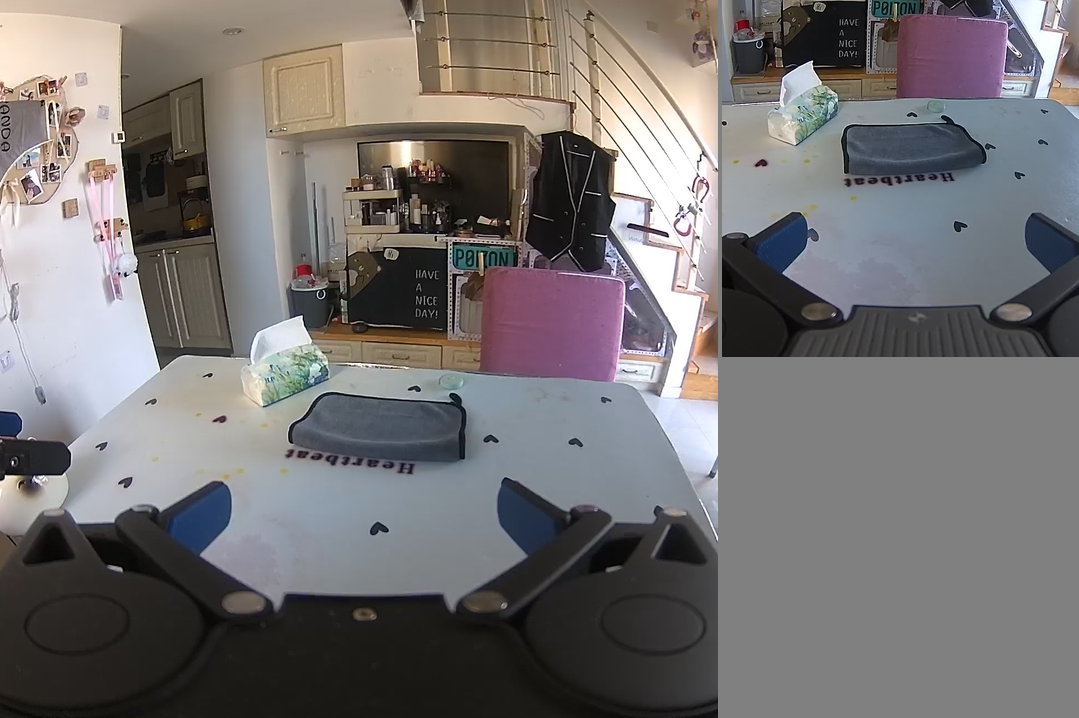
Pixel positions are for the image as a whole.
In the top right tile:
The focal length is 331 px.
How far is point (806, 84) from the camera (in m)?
0.74
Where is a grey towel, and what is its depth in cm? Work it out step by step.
Position in the image: (911, 148)
Endpoints: (843, 153), (974, 140)
Span in the image = sqrt((974 - 843)^2 + (153 - 140)^2) = 132 px
Physical span ≈ 29.0 cm
Distance = focal length * physical span / span in the image = 331 * 29.0 / 132 = 72.7 cm
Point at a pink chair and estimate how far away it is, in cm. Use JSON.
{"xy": [952, 55], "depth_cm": 207.9}
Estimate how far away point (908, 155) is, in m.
0.70
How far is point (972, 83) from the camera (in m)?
2.21
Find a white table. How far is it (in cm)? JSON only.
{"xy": [900, 228], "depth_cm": 53.5}
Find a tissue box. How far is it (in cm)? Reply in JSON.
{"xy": [801, 114], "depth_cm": 69.3}
